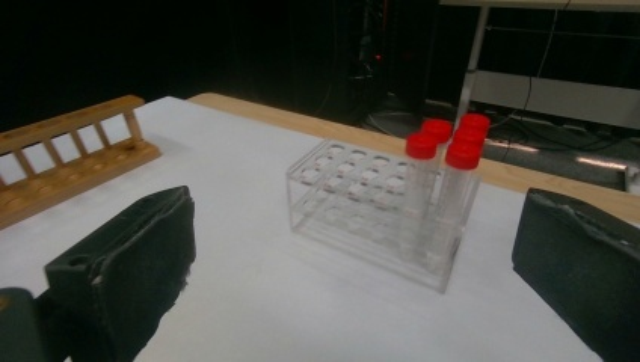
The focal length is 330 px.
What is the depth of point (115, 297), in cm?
6.1
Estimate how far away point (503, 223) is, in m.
0.336
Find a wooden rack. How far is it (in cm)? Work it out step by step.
Position in the image: (50, 186)
Edges: (57, 116), (80, 192)
Size in the image = √((80 - 57)² + (192 - 116)²) = 79 px
Physical size ≈ 9.3 cm
Depth = focal length · physical size / size in the image = 330 · 9.3 / 79 = 38.8 cm
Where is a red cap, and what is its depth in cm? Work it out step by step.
Position in the image: (420, 147)
Edges: (406, 144), (436, 148)
Size in the image = √((436 - 406)² + (148 - 144)²) = 30 px
Physical size ≈ 2.0 cm
Depth = focal length · physical size / size in the image = 330 · 2.0 / 30 = 22.0 cm
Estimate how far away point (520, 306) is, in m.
0.257
